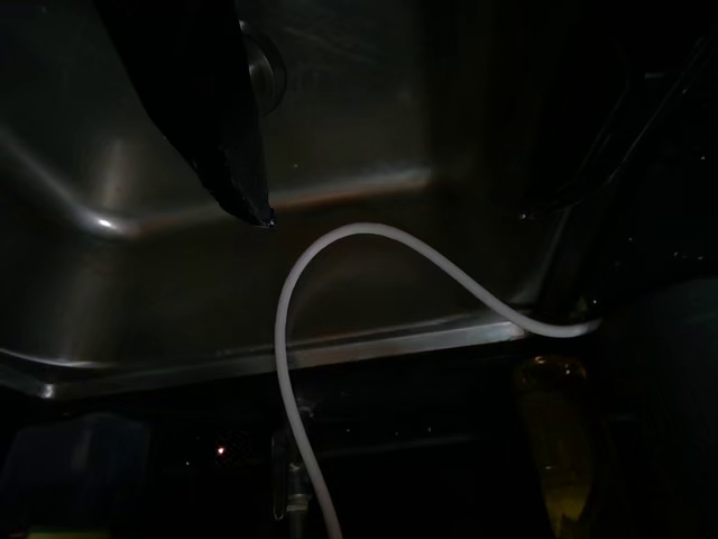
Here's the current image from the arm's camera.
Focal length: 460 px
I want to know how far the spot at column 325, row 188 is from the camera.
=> approx. 43.8 centimetres
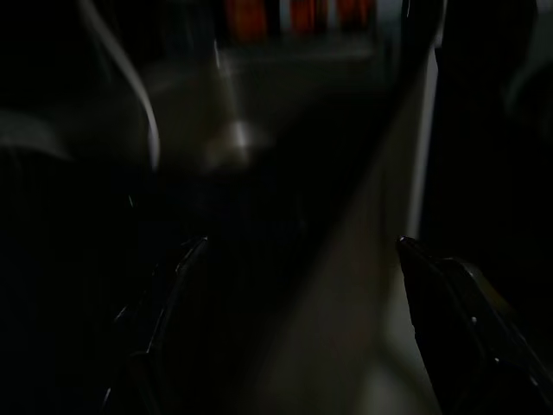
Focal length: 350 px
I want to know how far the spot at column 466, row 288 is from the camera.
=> approx. 7.2 centimetres
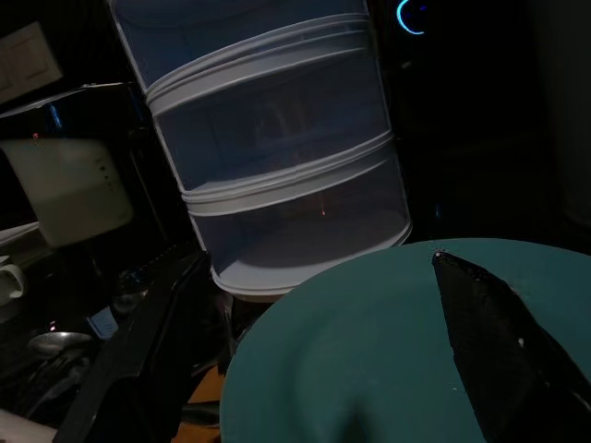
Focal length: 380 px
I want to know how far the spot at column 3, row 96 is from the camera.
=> approx. 62.2 centimetres
